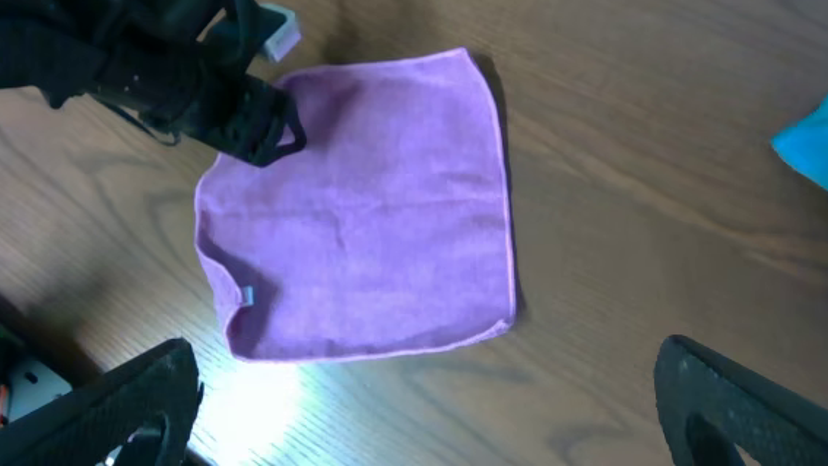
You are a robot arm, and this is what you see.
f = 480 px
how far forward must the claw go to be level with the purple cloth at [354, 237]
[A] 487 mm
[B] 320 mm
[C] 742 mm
[B]
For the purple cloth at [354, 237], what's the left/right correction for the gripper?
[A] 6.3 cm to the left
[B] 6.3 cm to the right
[A]
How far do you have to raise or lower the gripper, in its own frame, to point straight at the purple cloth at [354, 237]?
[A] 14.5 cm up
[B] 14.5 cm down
[B]
